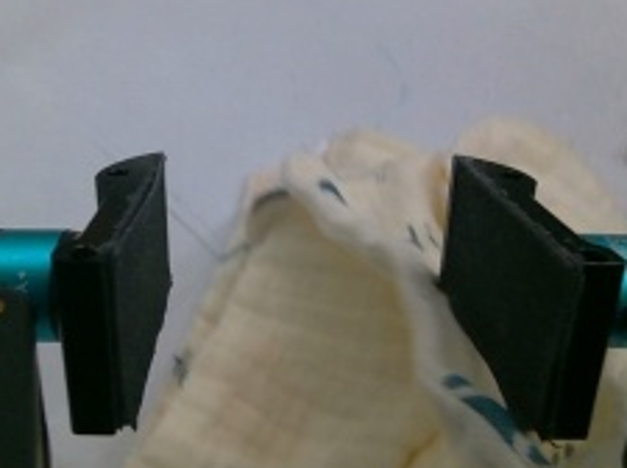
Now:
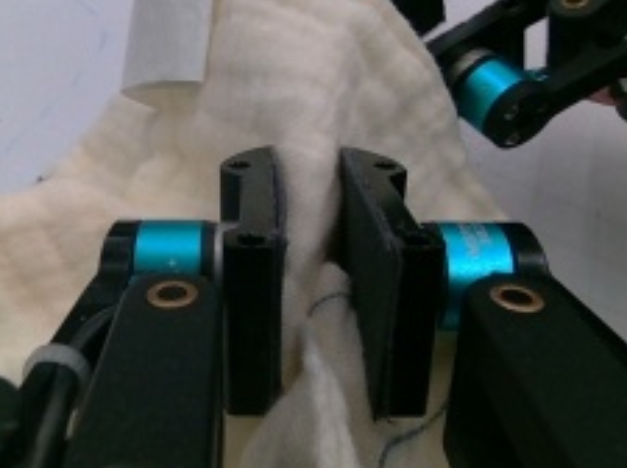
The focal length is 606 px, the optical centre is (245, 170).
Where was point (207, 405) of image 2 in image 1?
on the gripper
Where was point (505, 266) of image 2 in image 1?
on the gripper
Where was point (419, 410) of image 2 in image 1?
on the gripper
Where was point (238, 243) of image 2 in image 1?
on the gripper
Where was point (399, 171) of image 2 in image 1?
on the gripper
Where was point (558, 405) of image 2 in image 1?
on the gripper
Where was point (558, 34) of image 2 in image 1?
out of view
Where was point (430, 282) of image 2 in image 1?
on the gripper
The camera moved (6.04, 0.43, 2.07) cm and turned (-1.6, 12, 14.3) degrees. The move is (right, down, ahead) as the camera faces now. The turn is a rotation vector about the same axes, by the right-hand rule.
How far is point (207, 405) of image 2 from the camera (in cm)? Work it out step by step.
Match in image 1: it moves with the camera, so can't triangulate
Estimated depth ≈ 5.3 cm
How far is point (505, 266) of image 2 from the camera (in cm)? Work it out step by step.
Match in image 1: it moves with the camera, so can't triangulate
Estimated depth ≈ 7.5 cm
